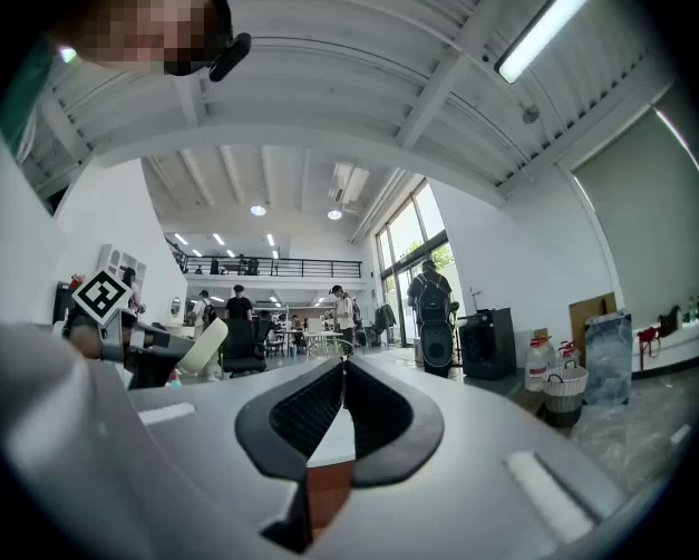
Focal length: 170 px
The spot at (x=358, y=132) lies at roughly 1.1 meters from the camera.
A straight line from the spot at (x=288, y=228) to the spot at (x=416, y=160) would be 5.2 meters long.
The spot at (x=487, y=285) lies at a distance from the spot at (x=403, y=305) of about 2.8 meters.
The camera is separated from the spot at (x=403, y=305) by 4.9 meters.
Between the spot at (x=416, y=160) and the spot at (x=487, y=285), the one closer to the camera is the spot at (x=416, y=160).
